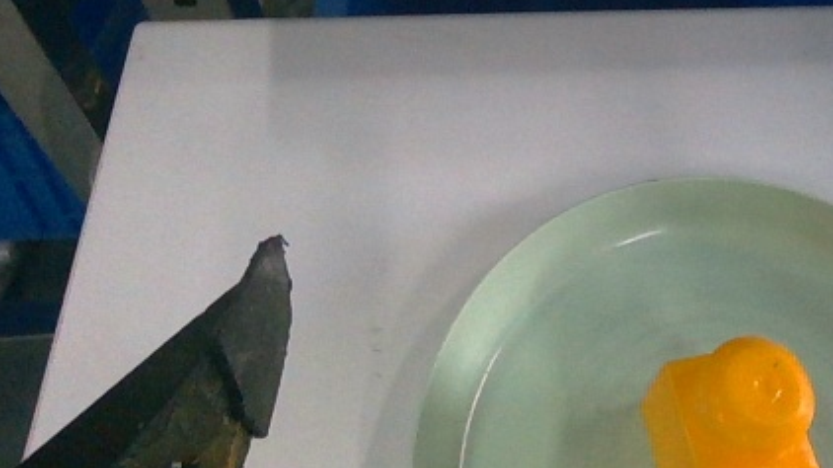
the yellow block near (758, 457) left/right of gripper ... Right.
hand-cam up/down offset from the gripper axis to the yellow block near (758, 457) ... 3.2 in down.
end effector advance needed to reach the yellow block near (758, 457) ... 1.5 in.
